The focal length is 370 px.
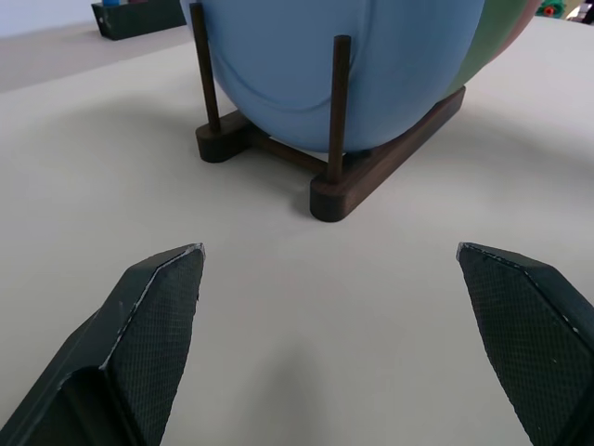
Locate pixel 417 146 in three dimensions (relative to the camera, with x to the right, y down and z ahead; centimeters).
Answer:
(9.5, -6.2, 28.8)

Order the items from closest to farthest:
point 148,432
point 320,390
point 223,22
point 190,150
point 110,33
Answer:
1. point 148,432
2. point 320,390
3. point 223,22
4. point 190,150
5. point 110,33

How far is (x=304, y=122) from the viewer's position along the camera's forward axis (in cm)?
21.4

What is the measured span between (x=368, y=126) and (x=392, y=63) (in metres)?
0.039

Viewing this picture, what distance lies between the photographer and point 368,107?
18.6cm

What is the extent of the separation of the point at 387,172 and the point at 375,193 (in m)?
0.018

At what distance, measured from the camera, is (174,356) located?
78mm

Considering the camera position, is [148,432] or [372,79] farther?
[372,79]

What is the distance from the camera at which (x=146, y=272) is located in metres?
0.073

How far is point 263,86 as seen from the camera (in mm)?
217

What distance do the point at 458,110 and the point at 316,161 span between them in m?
0.185

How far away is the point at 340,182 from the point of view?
0.215 m

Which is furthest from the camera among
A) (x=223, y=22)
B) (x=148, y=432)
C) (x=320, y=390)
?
(x=223, y=22)

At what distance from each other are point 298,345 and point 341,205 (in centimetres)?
9.1

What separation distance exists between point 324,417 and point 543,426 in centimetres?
8.1

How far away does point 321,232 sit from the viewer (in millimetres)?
221

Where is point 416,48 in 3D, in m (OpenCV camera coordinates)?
(0.052, -0.077, 0.158)

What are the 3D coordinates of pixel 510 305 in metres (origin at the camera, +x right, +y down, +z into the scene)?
(0.046, 0.017, 0.077)

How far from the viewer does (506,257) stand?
0.272 feet

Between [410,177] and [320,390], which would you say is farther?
[410,177]

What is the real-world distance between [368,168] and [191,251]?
0.520ft

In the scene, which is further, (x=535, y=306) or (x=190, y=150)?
(x=190, y=150)

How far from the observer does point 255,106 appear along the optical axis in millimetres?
230
